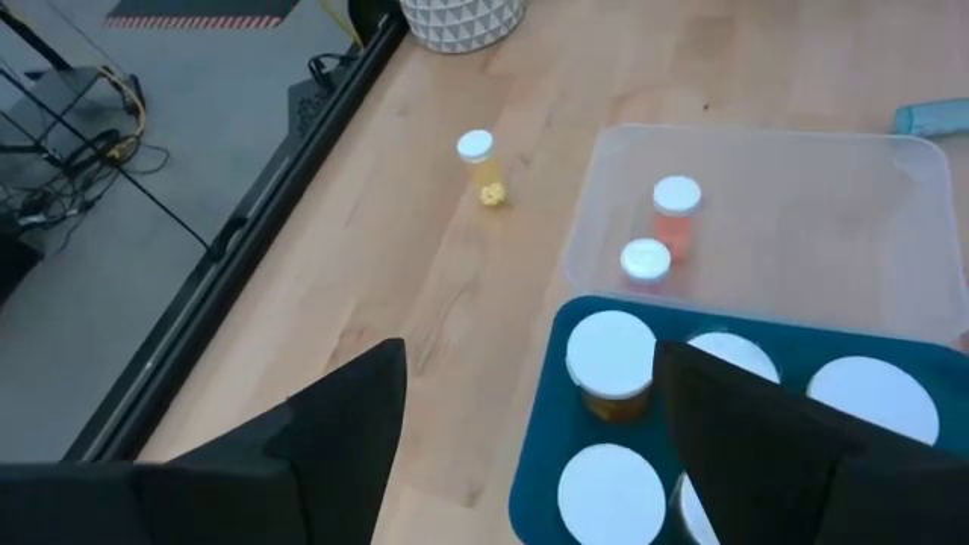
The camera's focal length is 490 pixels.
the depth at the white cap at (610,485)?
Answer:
Maybe 209mm.
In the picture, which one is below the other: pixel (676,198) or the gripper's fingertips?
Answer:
The gripper's fingertips appear below pixel (676,198) in the picture.
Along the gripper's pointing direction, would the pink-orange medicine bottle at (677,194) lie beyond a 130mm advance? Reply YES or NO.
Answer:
YES
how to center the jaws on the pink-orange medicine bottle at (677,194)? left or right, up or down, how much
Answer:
That's 100mm right and 3mm up.
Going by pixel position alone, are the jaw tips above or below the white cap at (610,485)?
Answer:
In the photo, the jaw tips are above the white cap at (610,485).
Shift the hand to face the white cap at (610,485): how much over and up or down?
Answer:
Move the gripper 42mm right and 100mm down.
